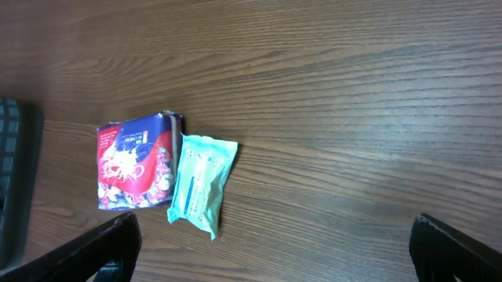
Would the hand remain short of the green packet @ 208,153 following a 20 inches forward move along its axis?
no

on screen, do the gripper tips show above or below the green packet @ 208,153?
In the photo, the gripper tips are below the green packet @ 208,153.

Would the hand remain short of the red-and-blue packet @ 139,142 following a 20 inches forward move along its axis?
no

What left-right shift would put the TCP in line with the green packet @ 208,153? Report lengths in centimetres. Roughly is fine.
9 centimetres left to line up with the green packet @ 208,153.

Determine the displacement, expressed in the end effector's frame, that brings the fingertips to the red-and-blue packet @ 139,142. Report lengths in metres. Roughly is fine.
Using the gripper's own axes, the move from the fingertips to the red-and-blue packet @ 139,142 is 0.18 metres left, 0.11 metres down and 0.26 metres forward.

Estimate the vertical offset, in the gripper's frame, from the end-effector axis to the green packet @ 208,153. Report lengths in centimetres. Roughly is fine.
The up/down move of the end effector in its own frame that lines it up with the green packet @ 208,153 is 12 centimetres down.

